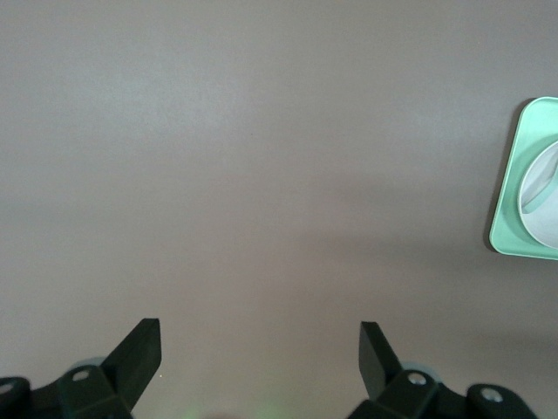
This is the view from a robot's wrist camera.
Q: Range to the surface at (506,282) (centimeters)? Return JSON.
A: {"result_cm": 61}
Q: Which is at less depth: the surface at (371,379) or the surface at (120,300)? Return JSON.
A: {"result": "surface at (371,379)"}
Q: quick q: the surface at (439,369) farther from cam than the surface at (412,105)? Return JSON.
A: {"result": true}
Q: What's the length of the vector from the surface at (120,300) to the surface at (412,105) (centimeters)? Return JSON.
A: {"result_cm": 62}
